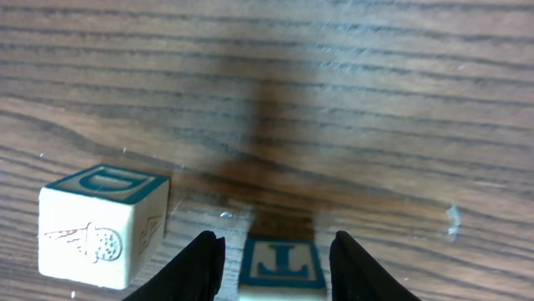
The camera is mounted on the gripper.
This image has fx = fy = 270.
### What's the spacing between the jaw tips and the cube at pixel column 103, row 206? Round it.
Close to 5 cm.

